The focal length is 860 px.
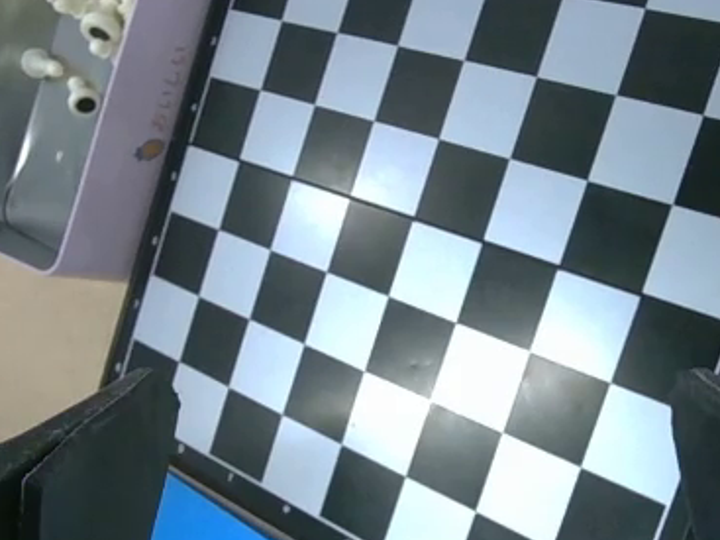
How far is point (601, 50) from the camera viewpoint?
29.9 centimetres

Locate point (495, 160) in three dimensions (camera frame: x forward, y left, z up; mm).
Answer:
(318, -51, 41)

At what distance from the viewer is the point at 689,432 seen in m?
0.137

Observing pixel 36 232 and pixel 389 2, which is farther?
pixel 36 232

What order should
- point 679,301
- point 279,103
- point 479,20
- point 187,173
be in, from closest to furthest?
1. point 679,301
2. point 479,20
3. point 279,103
4. point 187,173

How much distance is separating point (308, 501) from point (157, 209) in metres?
0.156

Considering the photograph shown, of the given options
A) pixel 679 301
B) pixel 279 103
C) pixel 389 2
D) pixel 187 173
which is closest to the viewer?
pixel 679 301

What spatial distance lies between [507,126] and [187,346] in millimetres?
176

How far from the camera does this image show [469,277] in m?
0.320

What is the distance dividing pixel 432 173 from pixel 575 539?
146 mm

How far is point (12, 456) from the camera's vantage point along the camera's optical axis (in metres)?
0.103

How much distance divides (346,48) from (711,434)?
0.269m

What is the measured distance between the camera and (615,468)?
0.931 ft

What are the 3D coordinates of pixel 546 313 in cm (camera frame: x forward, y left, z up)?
(30.2, -6.7, -1.6)

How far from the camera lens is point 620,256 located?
28.9cm

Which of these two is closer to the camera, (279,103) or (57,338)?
(279,103)

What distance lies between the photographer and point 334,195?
35.6 cm

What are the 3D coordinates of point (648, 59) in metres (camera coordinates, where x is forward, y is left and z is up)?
(0.290, -0.100, 0.073)

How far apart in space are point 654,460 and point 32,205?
35.4 cm

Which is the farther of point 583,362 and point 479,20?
point 479,20

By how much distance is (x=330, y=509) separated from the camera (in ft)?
1.127

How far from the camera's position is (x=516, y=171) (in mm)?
313

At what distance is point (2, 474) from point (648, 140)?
24.5 centimetres
